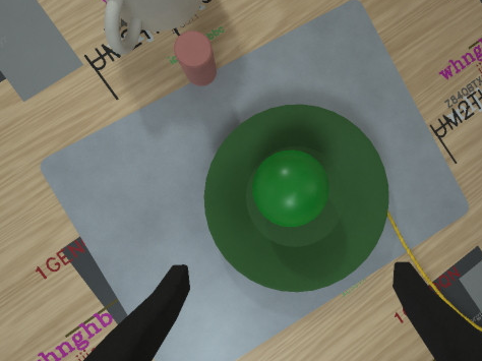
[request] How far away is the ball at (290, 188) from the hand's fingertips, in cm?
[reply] 9.8
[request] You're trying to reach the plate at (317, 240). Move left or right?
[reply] right
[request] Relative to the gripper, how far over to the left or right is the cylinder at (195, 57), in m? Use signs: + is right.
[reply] -0.071
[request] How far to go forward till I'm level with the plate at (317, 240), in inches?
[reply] 5.8
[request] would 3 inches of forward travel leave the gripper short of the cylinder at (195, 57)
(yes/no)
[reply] yes
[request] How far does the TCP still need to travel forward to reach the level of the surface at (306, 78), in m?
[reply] 0.193
